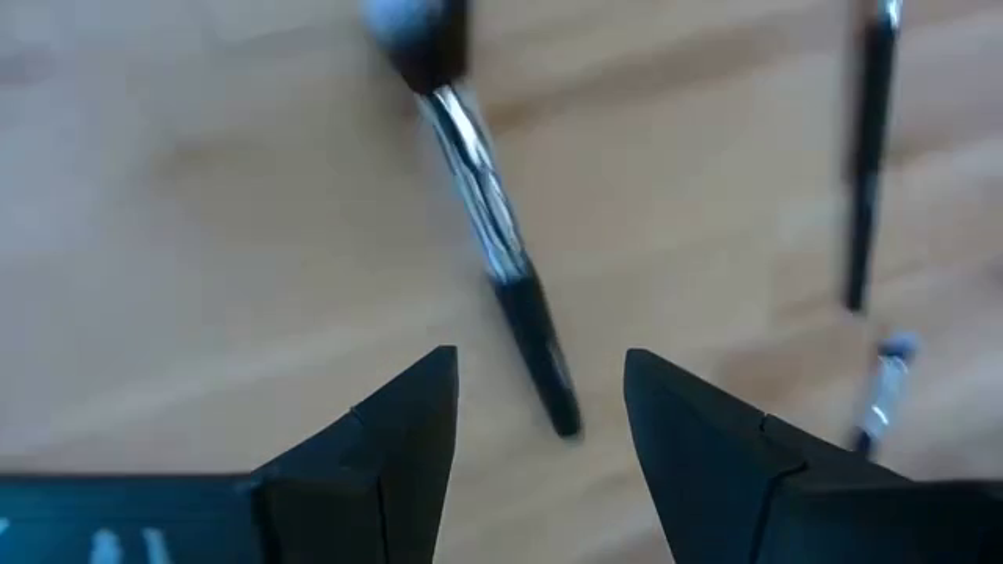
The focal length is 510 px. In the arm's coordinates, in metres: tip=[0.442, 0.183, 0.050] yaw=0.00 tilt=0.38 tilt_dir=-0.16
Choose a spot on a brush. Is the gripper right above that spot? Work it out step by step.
Brush: at (488, 221)
Spot straight below the gripper: (504, 321)
Gap right in the picture ≈ -0.005 m
Gap up in the picture ≈ 0.028 m
Picture right, in the arm's axes = (cos(yaw), sin(yaw)) = (cos(0.00), sin(0.00)) = (1.000, 0.000)
Picture up, in the arm's axes = (-sin(yaw), cos(yaw)) = (0.000, 1.000)
Move = gap right * picture right + gap up * picture up = -0.005 * (1.000, 0.000) + 0.028 * (0.000, 1.000) = (-0.005, 0.028) m
Goal = tip + move = (0.442, 0.183) + (-0.005, 0.028) = (0.437, 0.211) m
Length of the move = sqrt((-0.005)^2 + 0.028^2) = 0.028 m
Lined up (within 0.02 m)? 0.028 >= 0.02, so no
